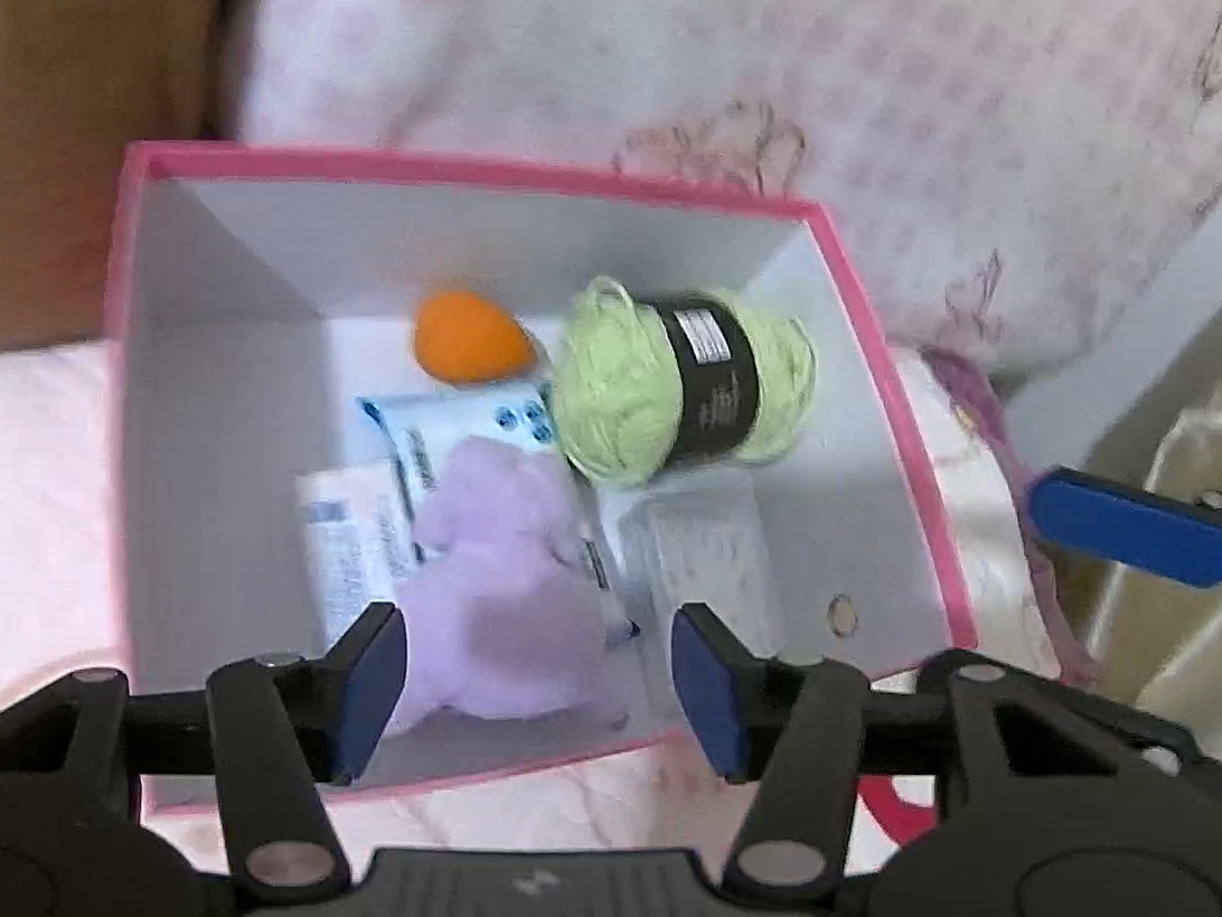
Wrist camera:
[request] Could a hand that only just wraps around the orange egg-shaped sponge manage to wrap around the purple plush toy?
[reply] no
[request] If you cropped rows off the bottom of the photo one at a time, which of the purple plush toy or the orange egg-shaped sponge would disappear first?
[reply] the purple plush toy
[request] Could the robot's hand less easily wrap fully around the purple plush toy than around the orange egg-shaped sponge?
[reply] yes
